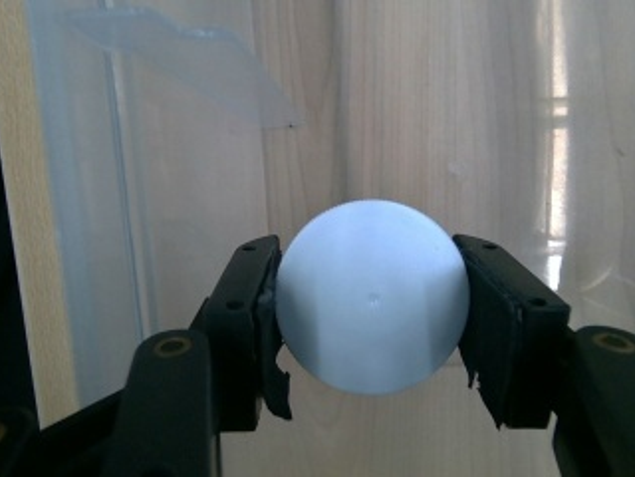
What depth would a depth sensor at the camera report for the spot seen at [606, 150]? 14.6 centimetres
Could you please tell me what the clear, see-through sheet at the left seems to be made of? Clear plastic
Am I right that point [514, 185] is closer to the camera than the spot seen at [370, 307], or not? no
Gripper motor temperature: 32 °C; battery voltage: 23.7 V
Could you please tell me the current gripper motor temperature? 32 °C
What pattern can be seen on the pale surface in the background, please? Wood grain
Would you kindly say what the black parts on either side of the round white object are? Gripper fingers
